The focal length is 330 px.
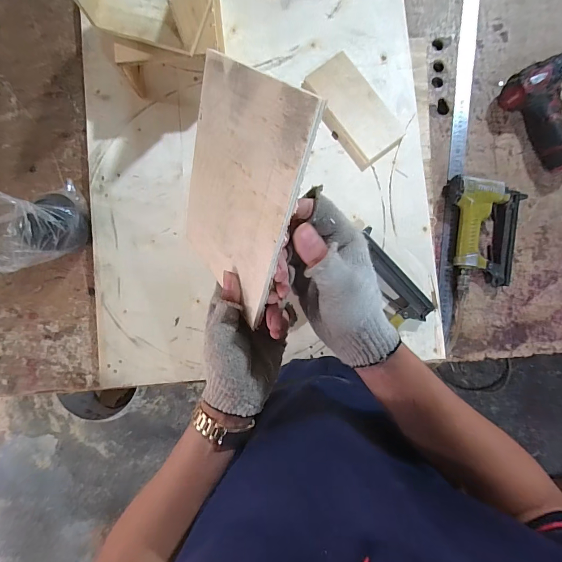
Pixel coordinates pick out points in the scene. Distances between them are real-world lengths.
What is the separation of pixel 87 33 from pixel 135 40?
19.7 centimetres

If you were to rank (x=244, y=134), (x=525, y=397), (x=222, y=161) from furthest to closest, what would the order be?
(x=525, y=397)
(x=222, y=161)
(x=244, y=134)

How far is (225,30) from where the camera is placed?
644mm

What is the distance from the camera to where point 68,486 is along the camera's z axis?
53.51 inches

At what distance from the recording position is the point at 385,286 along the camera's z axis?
0.61 meters

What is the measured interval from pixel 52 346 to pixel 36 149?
39.3 centimetres

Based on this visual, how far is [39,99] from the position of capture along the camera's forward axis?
672mm

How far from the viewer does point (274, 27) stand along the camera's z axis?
0.64m

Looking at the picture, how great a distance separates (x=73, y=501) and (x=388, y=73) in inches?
71.46

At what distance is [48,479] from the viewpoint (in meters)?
1.35

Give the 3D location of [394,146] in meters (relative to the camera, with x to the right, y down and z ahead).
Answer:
(0.214, -0.254, 0.629)

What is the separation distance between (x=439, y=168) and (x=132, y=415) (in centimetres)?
140.7

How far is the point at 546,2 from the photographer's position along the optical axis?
0.67 meters

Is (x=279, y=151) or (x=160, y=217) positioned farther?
(x=160, y=217)

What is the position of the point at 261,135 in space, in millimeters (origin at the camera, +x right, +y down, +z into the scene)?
(-15, -114, 262)

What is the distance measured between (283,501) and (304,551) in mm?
52

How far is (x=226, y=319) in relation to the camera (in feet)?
1.03

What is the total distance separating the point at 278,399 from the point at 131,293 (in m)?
0.38

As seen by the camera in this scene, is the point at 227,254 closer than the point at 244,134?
No

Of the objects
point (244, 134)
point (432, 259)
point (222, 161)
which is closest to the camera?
point (244, 134)

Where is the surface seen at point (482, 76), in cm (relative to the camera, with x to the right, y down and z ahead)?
(40.2, -40.8, 66.7)

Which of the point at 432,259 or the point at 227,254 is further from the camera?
the point at 432,259

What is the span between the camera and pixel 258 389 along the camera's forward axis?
330 millimetres
